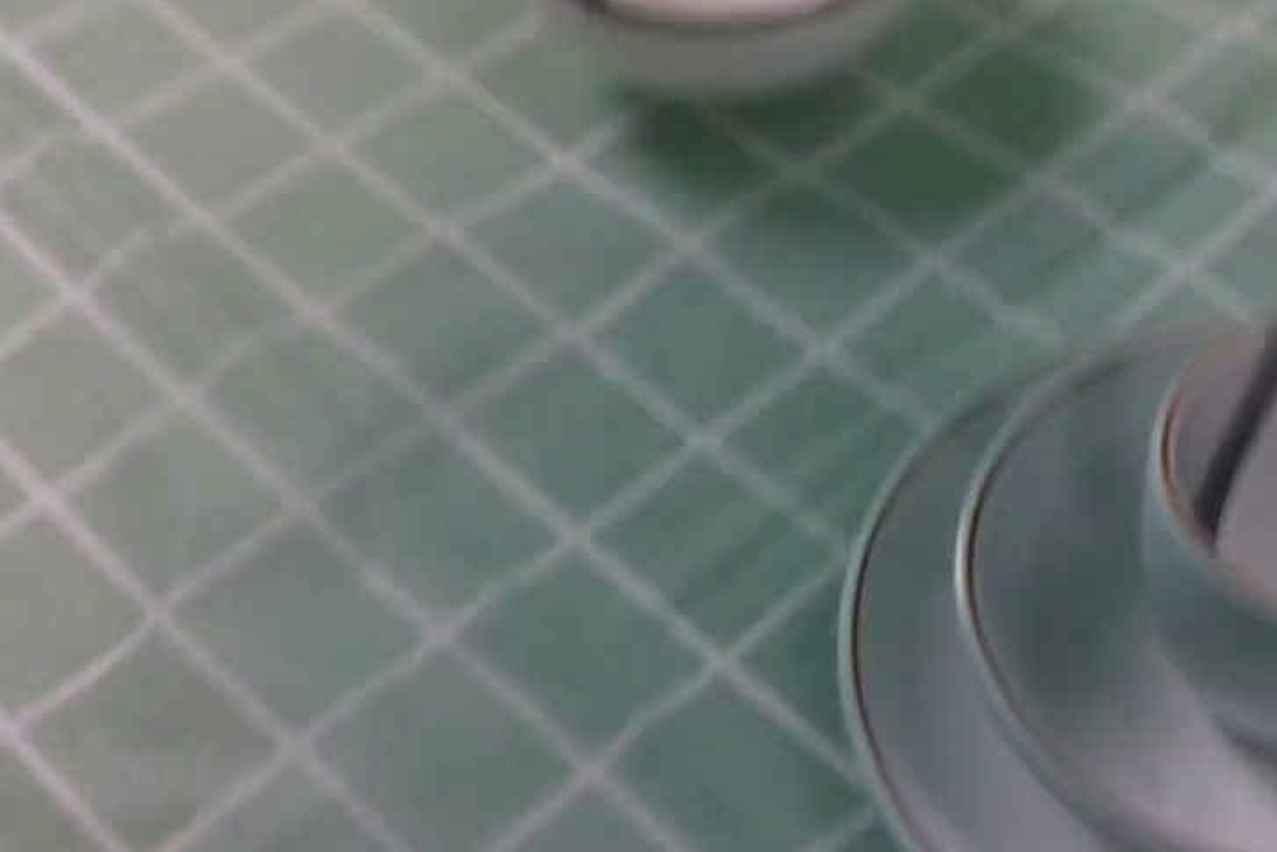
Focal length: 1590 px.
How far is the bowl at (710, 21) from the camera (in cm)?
38.6
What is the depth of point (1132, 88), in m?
0.423
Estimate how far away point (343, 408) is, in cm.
37.6
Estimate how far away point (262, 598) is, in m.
0.351
